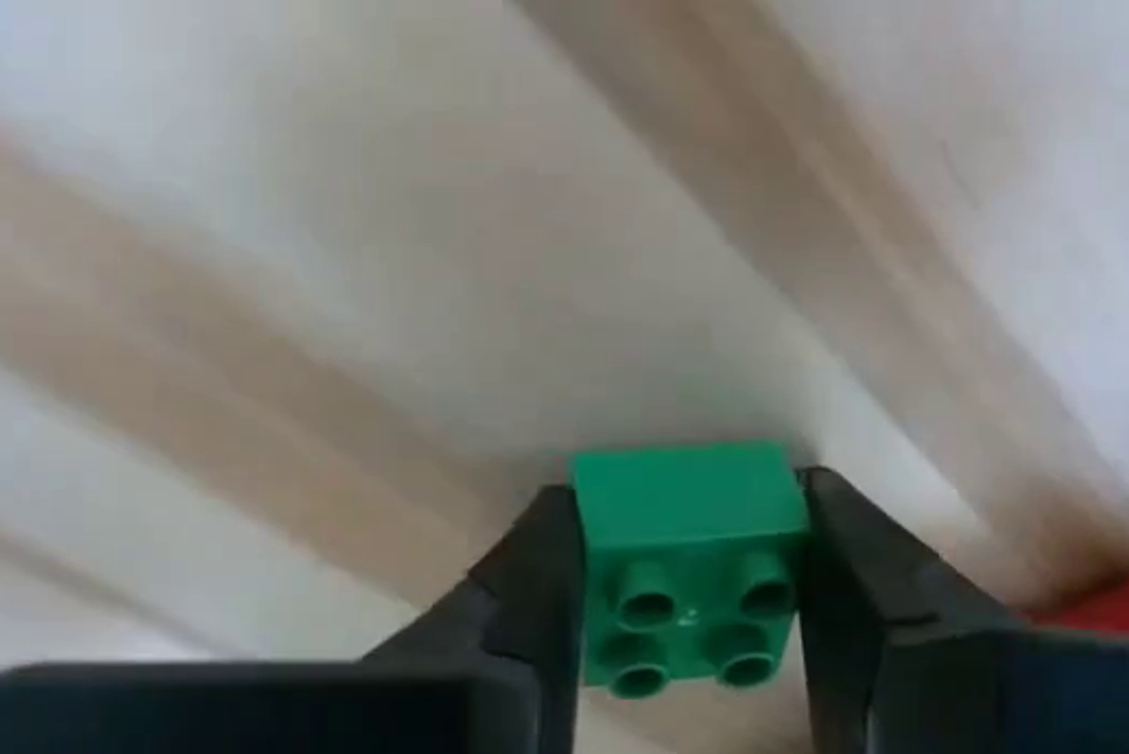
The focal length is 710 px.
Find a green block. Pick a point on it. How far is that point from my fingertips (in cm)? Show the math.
Where the fingertips would meet: at (647, 520), depth ≈ 10.9 cm
Green block: at (695, 521), depth ≈ 9.5 cm
Ahead = object depth - fingertip depth = 9.5 - 10.9 = -1.4 cm
Right of the fingertips ≈ 0.5 cm
Down from the fingertips ≈ -0.2 cm
Distance = sqrt(ahead^2 + right^2 + down^2) = sqrt((-1.4)^2 + 0.5^2 + (-0.2)^2) = 1.5 cm
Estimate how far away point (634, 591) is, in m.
0.09
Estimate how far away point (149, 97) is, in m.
0.08
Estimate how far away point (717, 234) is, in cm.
8.8
